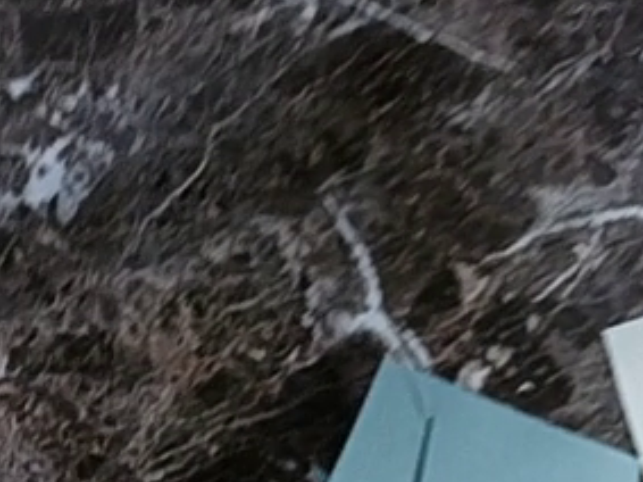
the spot at (498,10) distance to camera ... 32.2 centimetres
the spot at (362,467) camera range ... 24.8 centimetres
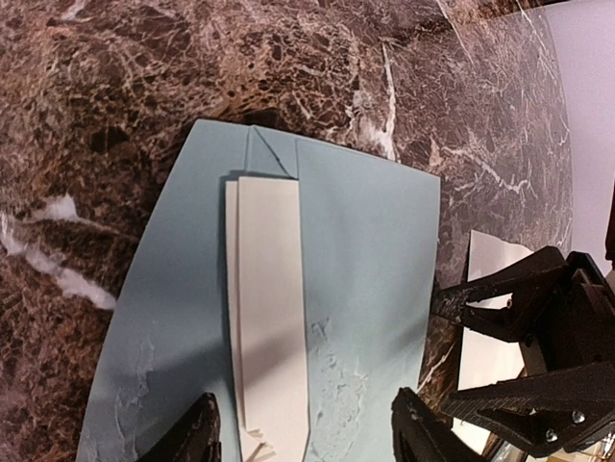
the spot at (329,425) distance to camera ... 12.3 centimetres
the spot at (356,216) camera range ... 12.5 centimetres
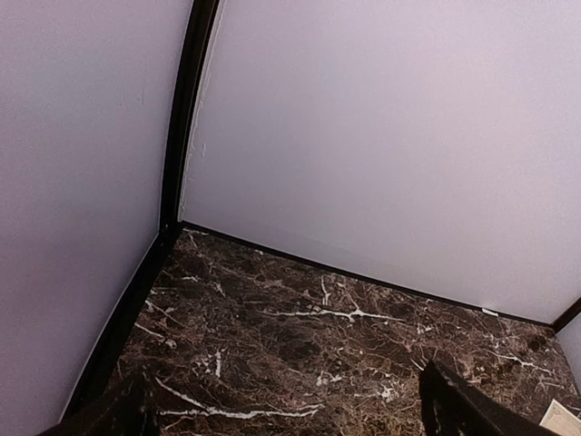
the spot at (209,139) distance to camera ... 50.8 centimetres
the spot at (372,113) camera range ... 45.5 centimetres
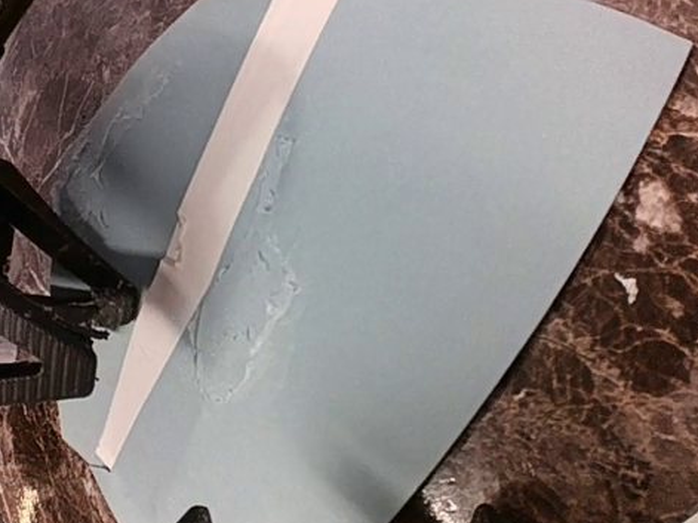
the spot at (282,239) distance to camera ... 13.3 centimetres
the spot at (695,510) camera range ... 7.1 centimetres
